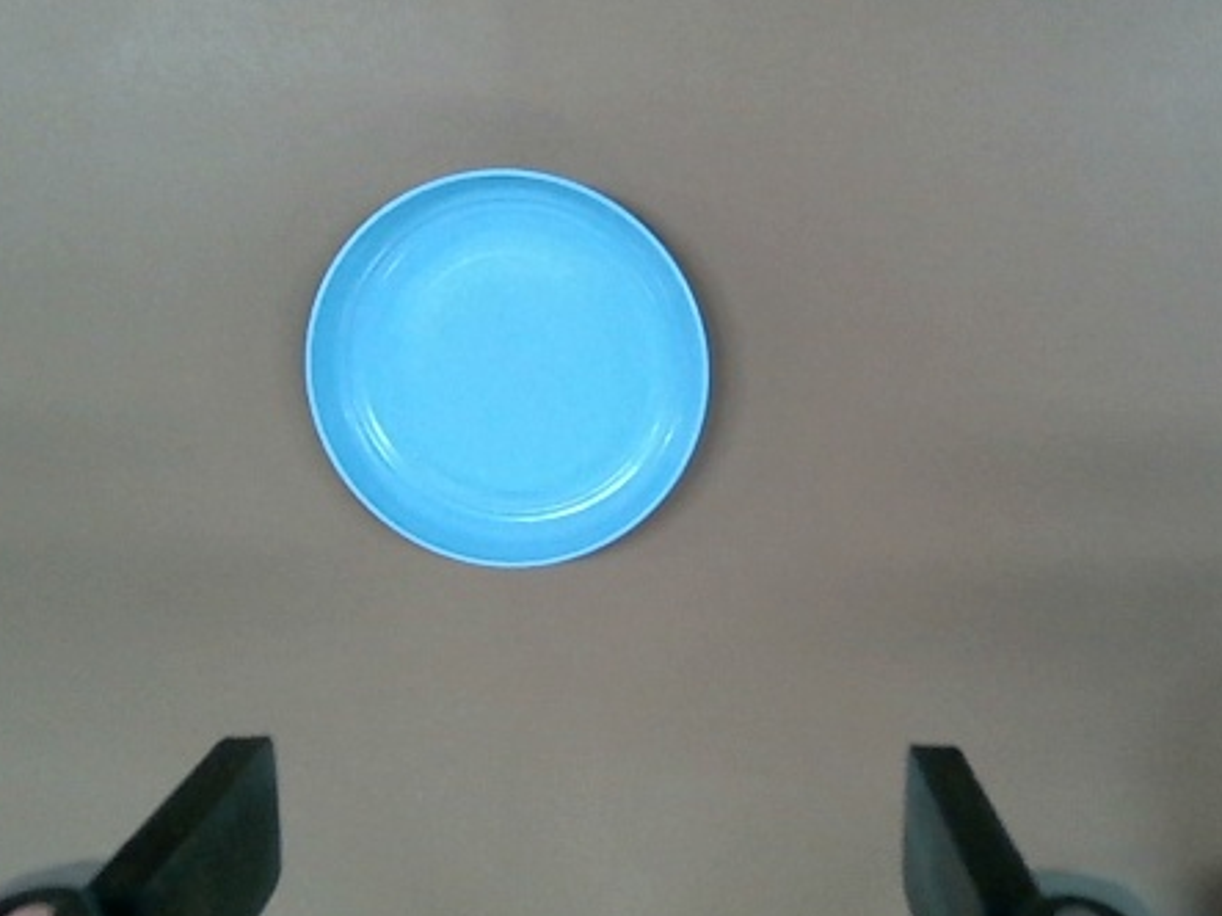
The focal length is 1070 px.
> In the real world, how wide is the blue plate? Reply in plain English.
Measured across, the blue plate comes to 20 centimetres.
